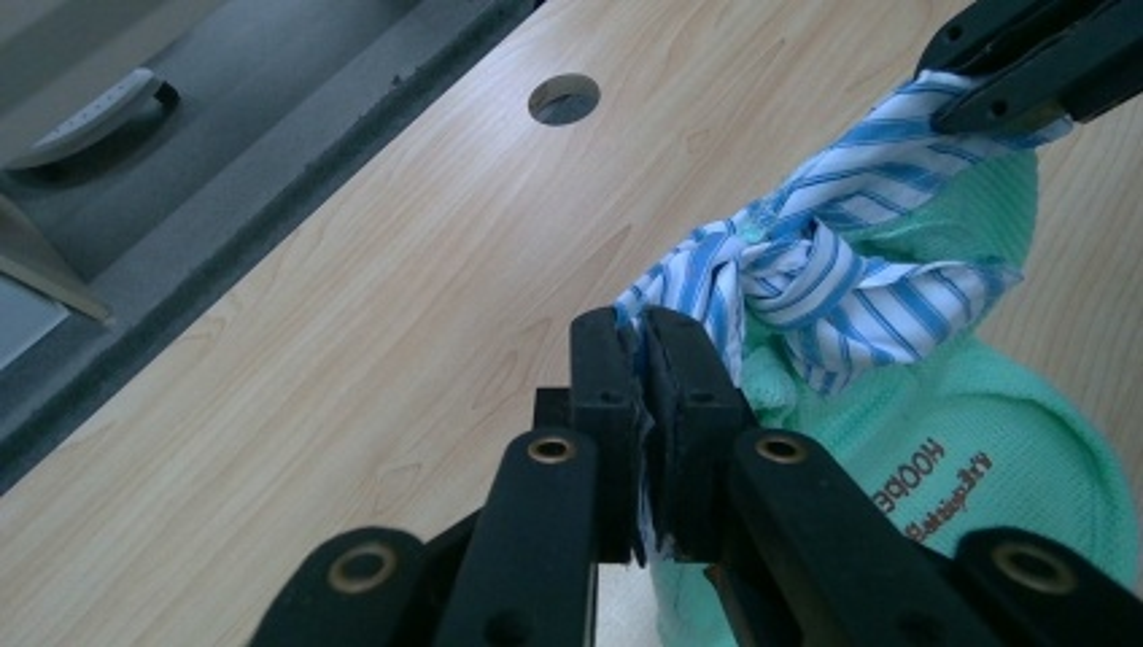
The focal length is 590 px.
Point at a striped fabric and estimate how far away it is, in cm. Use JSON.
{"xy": [863, 314], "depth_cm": 11.8}
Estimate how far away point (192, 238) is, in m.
1.191
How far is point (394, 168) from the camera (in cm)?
38.8
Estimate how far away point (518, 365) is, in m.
0.303
